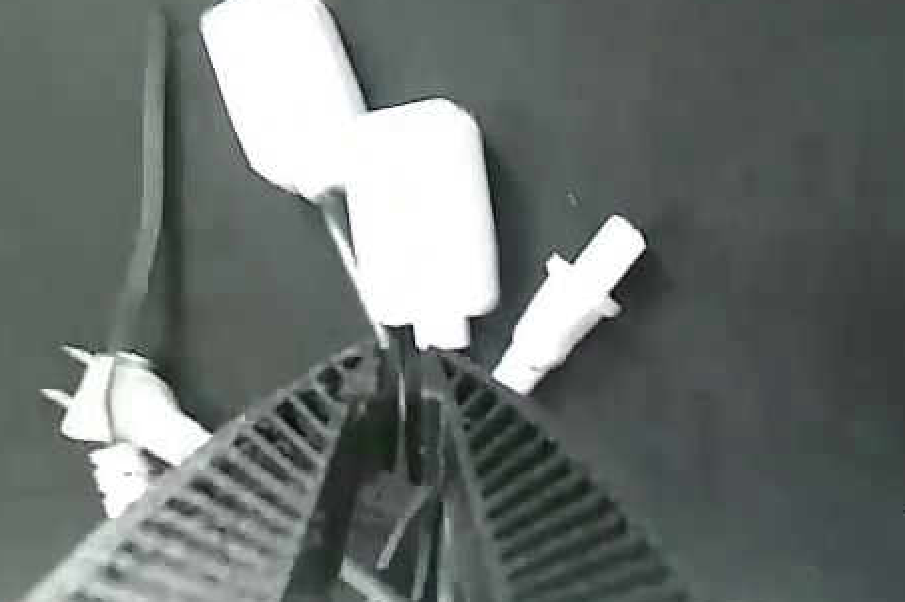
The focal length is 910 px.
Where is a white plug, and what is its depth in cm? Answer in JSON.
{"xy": [570, 304], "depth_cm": 21.3}
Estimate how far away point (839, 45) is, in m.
0.211
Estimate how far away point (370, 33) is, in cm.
24.9
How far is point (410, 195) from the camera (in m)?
0.219
